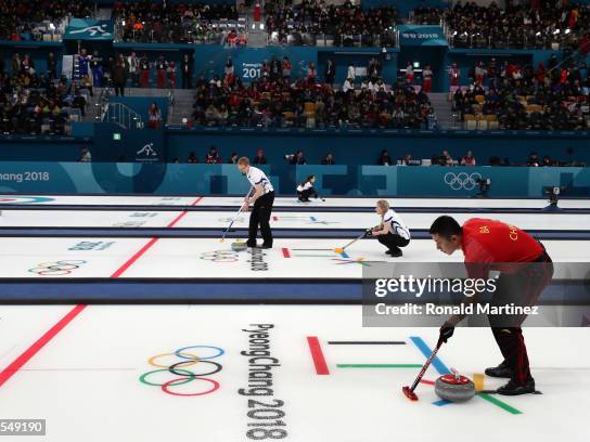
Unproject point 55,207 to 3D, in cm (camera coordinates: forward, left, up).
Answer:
(1708, 631, 36)

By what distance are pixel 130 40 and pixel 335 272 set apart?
2582 cm

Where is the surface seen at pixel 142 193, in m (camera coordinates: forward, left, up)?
(22.27, 5.25, 0.95)

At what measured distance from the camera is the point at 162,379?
187 inches

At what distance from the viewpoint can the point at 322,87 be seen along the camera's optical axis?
91.9 feet

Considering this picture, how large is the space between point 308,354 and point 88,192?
1837 cm

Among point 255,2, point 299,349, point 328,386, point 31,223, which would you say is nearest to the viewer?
point 328,386

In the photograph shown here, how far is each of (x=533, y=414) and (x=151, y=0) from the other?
114 ft

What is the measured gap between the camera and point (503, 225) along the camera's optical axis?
4.37 meters

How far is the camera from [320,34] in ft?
104

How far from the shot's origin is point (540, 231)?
43.8 ft

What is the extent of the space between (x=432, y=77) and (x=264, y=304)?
97.9ft

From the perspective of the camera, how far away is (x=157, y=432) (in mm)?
3873

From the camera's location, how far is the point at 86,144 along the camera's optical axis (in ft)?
82.9

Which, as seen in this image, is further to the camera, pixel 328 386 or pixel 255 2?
pixel 255 2

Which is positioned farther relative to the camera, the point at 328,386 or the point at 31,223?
the point at 31,223

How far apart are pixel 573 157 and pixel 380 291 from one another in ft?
71.6

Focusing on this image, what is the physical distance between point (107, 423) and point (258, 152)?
2035 centimetres

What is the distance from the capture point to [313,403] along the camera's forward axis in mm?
4374

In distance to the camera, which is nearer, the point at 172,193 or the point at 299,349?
the point at 299,349

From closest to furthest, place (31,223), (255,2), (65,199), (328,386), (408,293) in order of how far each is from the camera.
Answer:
1. (328,386)
2. (408,293)
3. (31,223)
4. (65,199)
5. (255,2)

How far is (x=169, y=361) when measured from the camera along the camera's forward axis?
520 centimetres

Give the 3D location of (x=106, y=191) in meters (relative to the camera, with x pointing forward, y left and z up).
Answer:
(22.33, 6.50, 1.03)
